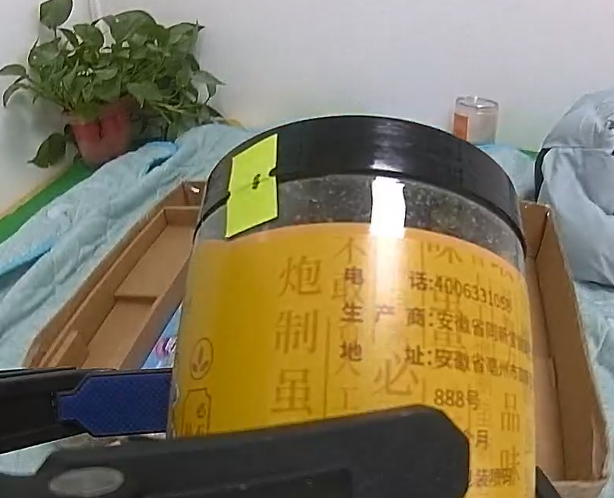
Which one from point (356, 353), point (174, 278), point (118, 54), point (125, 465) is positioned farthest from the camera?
point (118, 54)

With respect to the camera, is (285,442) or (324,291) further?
(324,291)

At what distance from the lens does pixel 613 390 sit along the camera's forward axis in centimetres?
35.4

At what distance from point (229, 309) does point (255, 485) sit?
3.9cm

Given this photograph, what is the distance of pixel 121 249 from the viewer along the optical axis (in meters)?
0.510

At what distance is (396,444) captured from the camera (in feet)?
0.203

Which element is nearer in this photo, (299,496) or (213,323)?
(299,496)

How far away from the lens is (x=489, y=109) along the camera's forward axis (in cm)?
88.4

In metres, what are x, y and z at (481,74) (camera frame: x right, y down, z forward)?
(0.357, -0.382, 0.930)

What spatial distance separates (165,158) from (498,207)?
840 mm

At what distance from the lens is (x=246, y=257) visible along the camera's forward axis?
3.53 inches

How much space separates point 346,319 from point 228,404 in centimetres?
2.5

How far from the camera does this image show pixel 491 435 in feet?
0.248

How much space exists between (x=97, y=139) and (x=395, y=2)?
0.704 metres

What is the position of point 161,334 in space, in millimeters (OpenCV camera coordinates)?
(-139, 78, 437)

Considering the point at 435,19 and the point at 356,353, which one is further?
the point at 435,19

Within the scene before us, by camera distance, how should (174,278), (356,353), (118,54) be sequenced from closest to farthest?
(356,353) < (174,278) < (118,54)

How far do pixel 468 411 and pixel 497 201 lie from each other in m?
0.047

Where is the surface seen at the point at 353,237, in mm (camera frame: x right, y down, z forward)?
(8, -2, 85)

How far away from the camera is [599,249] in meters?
0.472

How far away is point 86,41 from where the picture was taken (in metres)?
0.860

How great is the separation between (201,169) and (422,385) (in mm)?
831

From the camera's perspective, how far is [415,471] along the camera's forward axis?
0.203 ft
